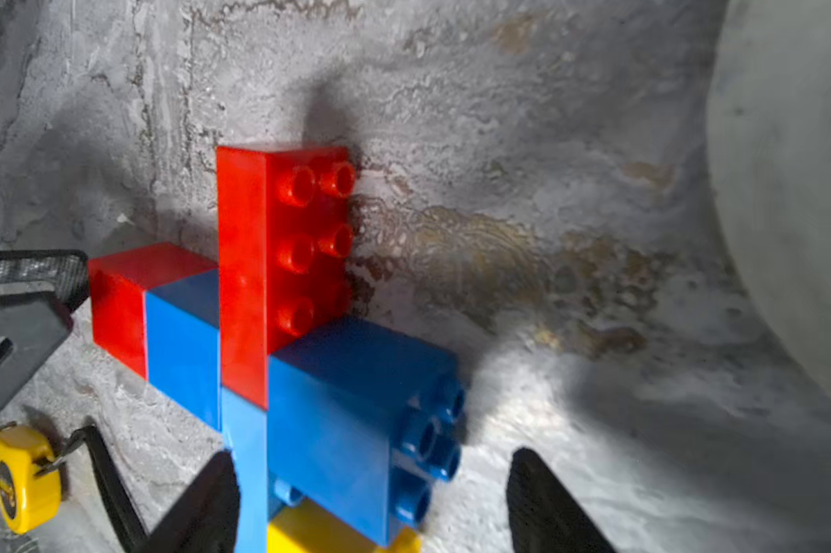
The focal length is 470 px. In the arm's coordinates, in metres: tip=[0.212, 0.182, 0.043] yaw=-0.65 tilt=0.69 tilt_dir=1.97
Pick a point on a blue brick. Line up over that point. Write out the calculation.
Blue brick: pixel (366, 395)
Where the gripper would land: (402, 458)
Gap right in the image: about -0.009 m
Gap up in the image: about 0.012 m
Image right, in the arm's axes = (cos(yaw), sin(yaw)) = (cos(-0.65), sin(-0.65)) = (0.796, -0.605)
Image up, in the arm's axes = (-sin(yaw), cos(yaw)) = (0.605, 0.796)
Move = gap right * image right + gap up * image up = -0.009 * (0.796, -0.605) + 0.012 * (0.605, 0.796) = (0.000, 0.015) m
Target = tip + move = (0.212, 0.182) + (0.000, 0.015) = (0.212, 0.197) m
Length of the move = sqrt(0.000^2 + 0.015^2) = 0.015 m
Lined up before the move (within 0.02 m)? 0.015 < 0.02, so yes
